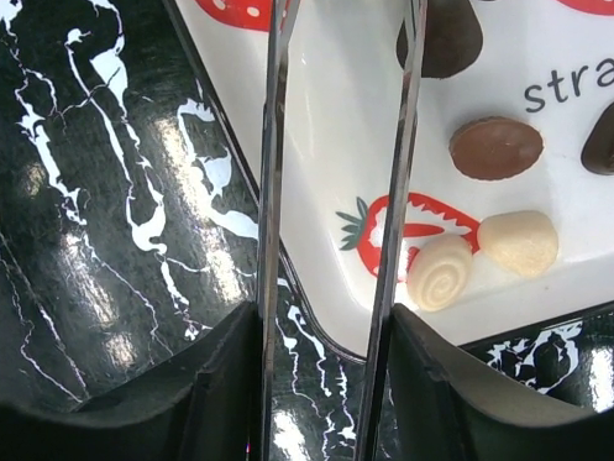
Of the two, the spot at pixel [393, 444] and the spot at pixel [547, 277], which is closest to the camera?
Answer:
The spot at pixel [547, 277].
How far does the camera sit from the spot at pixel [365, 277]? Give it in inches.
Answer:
9.2 in.
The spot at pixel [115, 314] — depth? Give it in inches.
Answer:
10.4 in.
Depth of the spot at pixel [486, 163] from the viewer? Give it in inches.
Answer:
7.7 in.
